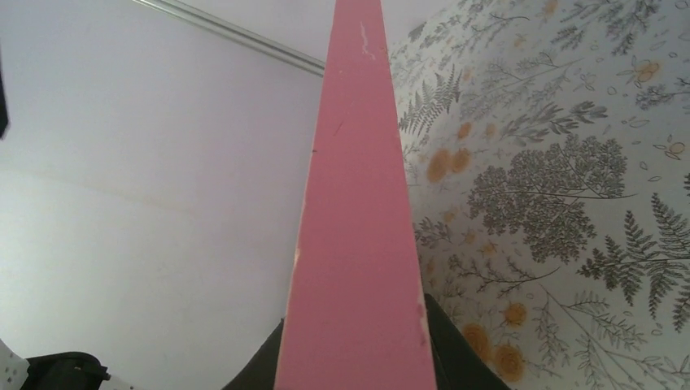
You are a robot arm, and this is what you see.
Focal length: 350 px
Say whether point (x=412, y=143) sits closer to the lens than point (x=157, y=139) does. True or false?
True.

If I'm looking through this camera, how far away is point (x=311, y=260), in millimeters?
69 millimeters.

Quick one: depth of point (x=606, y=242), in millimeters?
241 millimeters.

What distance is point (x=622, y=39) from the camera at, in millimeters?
270 millimeters.

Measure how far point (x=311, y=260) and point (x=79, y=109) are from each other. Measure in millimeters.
898 millimeters.

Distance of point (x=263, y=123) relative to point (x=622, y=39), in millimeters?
743 millimeters.

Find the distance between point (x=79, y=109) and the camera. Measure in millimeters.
738 millimeters.

